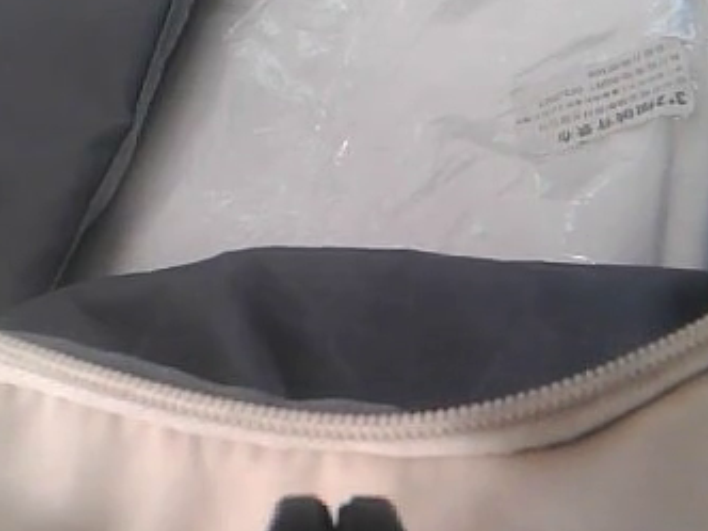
**Question:** distance camera point x=235, y=446
**Answer:** That's 14.2 centimeters.

**Question:** distance camera point x=559, y=250
**Answer:** That's 28.2 centimeters.

**Question:** distance camera point x=615, y=77
**Answer:** That's 30.9 centimeters.

**Question:** distance camera point x=470, y=88
**Answer:** That's 32.5 centimeters.

**Question:** distance camera point x=1, y=523
**Answer:** That's 14.7 centimeters.

**Question:** distance camera point x=224, y=5
**Answer:** That's 36.2 centimeters.

**Question:** how about point x=256, y=167, is it farther than 58 centimeters from the camera
(yes/no)
**Answer:** no

**Question:** Tell me the distance between point x=615, y=77 and point x=559, y=250.
**Answer:** 6.1 centimeters

